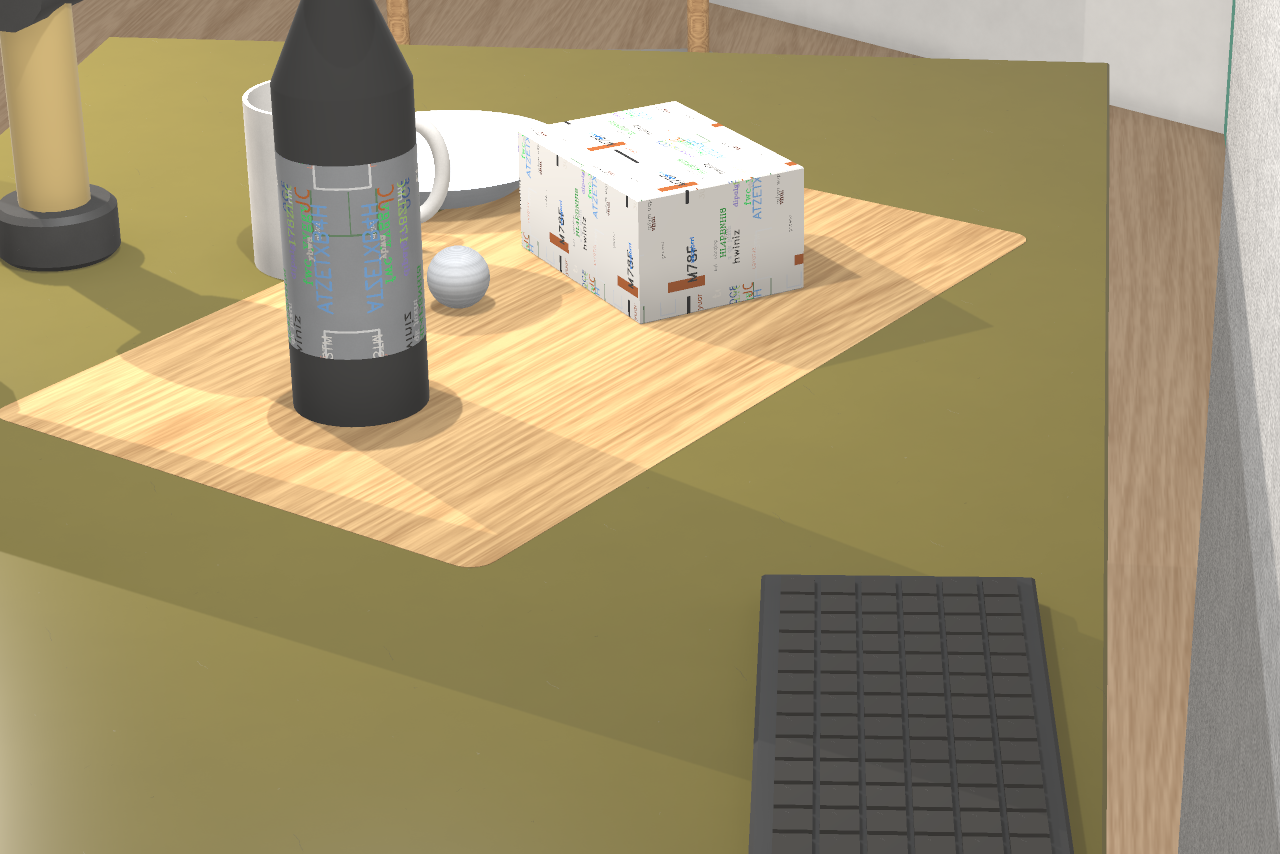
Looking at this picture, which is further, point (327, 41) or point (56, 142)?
point (56, 142)

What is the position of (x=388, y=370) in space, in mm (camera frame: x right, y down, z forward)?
(-137, -31, 1571)

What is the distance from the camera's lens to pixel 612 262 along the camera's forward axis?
5.652ft

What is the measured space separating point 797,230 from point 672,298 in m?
0.091

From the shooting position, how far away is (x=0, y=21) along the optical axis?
1749 millimetres

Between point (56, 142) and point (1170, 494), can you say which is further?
point (1170, 494)

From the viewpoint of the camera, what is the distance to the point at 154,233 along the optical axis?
1868 mm

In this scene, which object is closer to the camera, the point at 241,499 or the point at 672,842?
the point at 672,842

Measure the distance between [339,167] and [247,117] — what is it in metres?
0.264

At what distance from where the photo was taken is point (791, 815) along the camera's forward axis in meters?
1.173

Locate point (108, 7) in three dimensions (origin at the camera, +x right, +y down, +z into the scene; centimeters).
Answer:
(-103.3, -81.5, 561.1)

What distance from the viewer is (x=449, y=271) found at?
5.624 feet

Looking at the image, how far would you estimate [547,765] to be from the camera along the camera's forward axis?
1.246m

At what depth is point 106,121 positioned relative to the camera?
2.086 m

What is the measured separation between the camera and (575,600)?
4.551ft

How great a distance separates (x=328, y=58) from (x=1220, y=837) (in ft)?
2.663

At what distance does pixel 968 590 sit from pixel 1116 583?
6.546 ft
